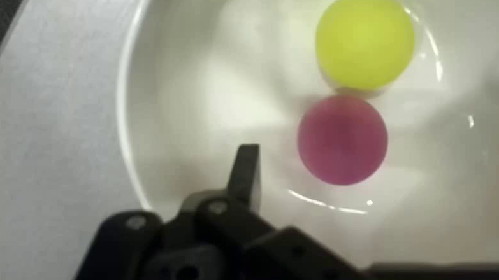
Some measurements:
Input: Could you tell me the width of the purple ball located at [342, 140]?
Output: 3.9 cm
Input: Between the purple ball located at [342, 140] and the yellow ball located at [365, 41], what's the distance?
Output: 4.7 cm
